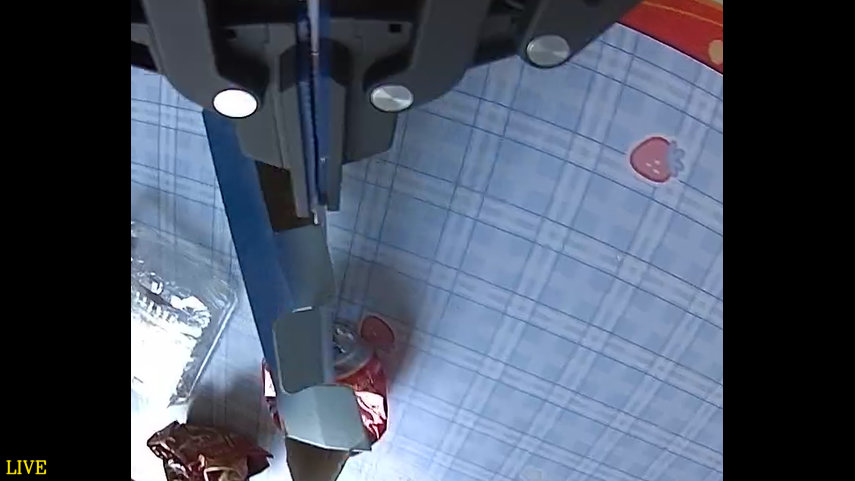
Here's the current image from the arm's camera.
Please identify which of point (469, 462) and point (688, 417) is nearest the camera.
Point (688, 417)

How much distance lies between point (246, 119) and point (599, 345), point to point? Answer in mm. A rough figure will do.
262 millimeters

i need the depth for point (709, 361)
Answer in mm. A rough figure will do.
272 millimeters

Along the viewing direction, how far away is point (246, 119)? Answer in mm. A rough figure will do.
85 millimeters

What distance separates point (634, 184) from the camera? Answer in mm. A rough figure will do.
248 millimeters

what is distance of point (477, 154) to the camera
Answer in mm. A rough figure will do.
263 millimeters

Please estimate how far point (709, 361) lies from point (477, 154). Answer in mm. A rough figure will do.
193 millimeters

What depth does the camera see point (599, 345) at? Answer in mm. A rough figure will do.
289 millimeters

